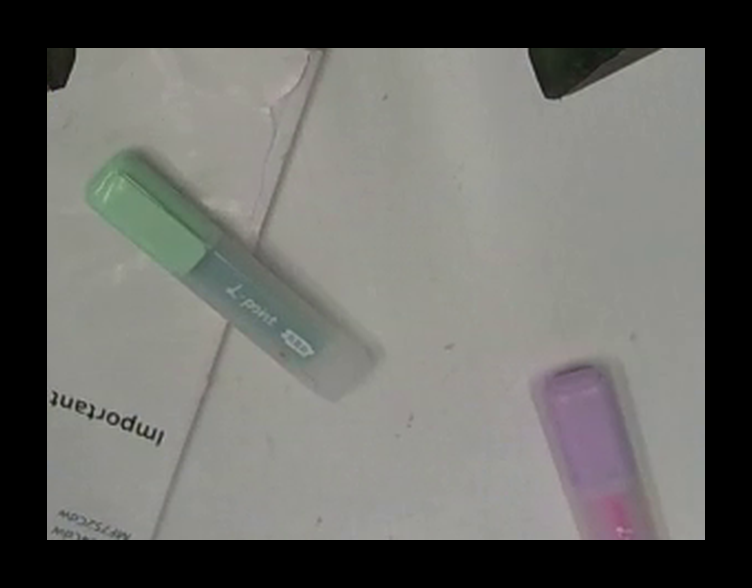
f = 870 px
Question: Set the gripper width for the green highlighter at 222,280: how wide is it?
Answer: ~2.3cm

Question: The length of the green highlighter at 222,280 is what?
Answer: ~12.4cm

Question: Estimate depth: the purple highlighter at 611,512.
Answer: ~31.2cm

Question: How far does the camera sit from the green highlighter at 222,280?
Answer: ~30.0cm

